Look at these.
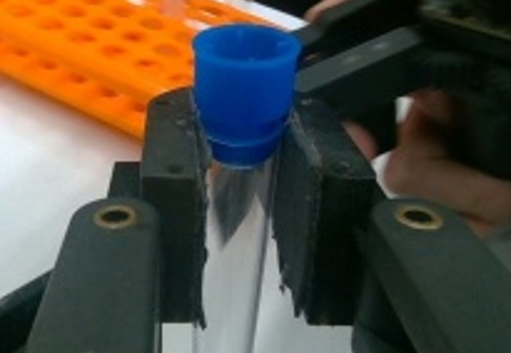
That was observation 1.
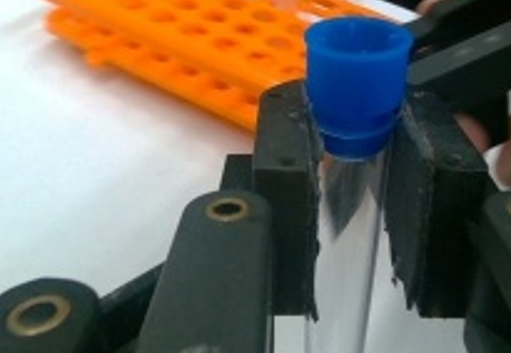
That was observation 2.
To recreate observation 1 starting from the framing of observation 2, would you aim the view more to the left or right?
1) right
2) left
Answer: 1
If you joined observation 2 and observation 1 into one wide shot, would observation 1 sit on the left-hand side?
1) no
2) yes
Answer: 1
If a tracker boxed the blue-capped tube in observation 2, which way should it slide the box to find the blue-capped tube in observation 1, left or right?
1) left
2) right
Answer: 1
